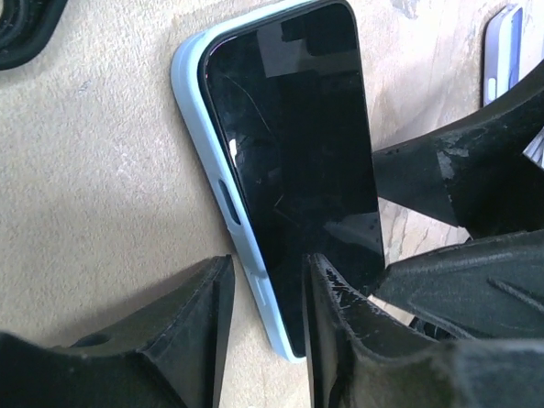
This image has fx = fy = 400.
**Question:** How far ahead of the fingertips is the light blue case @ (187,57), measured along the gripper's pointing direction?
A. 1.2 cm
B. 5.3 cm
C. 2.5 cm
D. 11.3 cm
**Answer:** C. 2.5 cm

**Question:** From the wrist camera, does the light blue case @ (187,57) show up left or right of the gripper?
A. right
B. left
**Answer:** B. left

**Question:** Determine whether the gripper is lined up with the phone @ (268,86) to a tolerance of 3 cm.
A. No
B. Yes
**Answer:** A. No

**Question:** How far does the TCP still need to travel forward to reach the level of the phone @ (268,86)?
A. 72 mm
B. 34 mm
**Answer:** B. 34 mm

